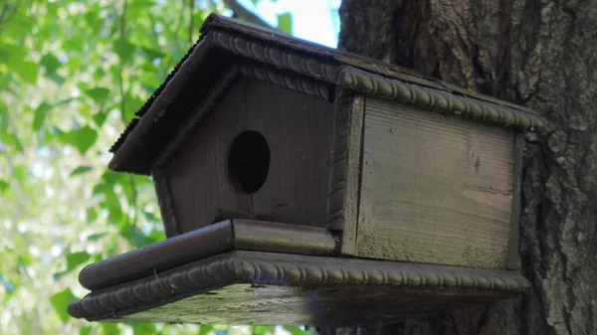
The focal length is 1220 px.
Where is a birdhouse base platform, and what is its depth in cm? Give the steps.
Pixel: (276, 283)
Edge pixels: (81, 279), (526, 283)
Size in the image = √((526 - 81)² + (283 - 279)²) = 445 px
True size ≈ 30.1 cm
Depth = focal length · true size / size in the image = 1220 · 30.1 / 445 = 82.5 cm
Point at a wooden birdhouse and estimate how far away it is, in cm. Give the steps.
Pixel: (315, 190)
Edge pixels: (116, 170), (518, 182)
Size in the image = √((518 - 116)² + (182 - 170)²) = 402 px
True size ≈ 28.8 cm
Depth = focal length · true size / size in the image = 1220 · 28.8 / 402 = 87.4 cm
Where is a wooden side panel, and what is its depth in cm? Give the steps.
Pixel: (435, 188)
Edge pixels: (365, 108), (506, 263)
Size in the image = √((506 - 365)² + (263 - 108)²) = 210 px
True size ≈ 15.1 cm
Depth = focal length · true size / size in the image = 1220 · 15.1 / 210 = 87.7 cm
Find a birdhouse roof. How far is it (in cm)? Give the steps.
Pixel: (286, 71)
Edge pixels: (151, 94), (542, 118)
Size in the image = √((542 - 151)² + (118 - 94)²) = 392 px
True size ≈ 28.9 cm
Depth = focal length · true size / size in the image = 1220 · 28.9 / 392 = 89.9 cm
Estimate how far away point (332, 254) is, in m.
0.807
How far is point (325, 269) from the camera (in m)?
0.782
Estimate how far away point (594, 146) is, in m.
0.959
